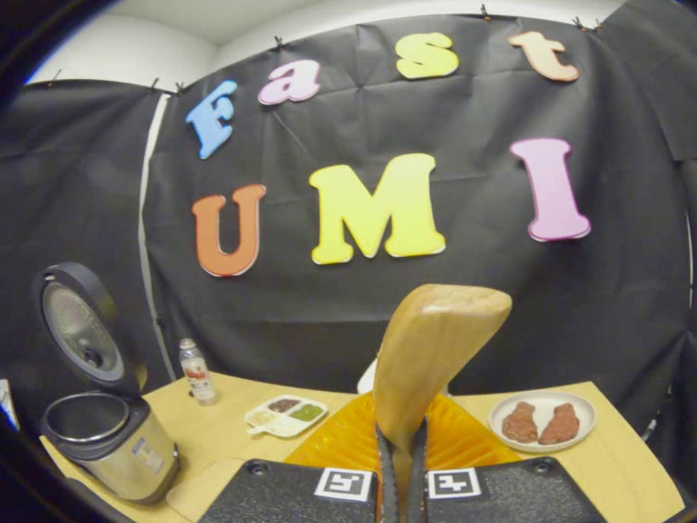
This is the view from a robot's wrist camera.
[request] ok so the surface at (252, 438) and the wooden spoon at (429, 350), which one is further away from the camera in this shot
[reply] the surface at (252, 438)
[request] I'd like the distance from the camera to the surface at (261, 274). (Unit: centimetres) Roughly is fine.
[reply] approximately 83 cm
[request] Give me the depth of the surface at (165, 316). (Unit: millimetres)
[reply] approximately 953 mm
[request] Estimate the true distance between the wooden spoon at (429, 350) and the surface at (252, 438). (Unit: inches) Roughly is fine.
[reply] approximately 22 in
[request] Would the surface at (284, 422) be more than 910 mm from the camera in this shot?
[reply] no
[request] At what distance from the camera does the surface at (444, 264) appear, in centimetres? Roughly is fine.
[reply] approximately 67 cm
